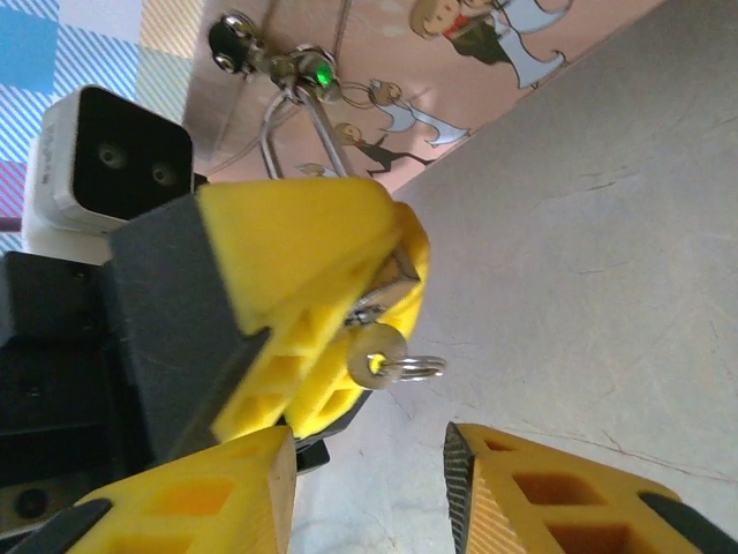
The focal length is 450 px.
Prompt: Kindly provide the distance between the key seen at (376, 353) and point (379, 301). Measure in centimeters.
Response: 1.2 cm

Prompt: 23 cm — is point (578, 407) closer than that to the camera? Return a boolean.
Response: True

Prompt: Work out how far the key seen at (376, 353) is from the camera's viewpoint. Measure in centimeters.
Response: 10.2 cm

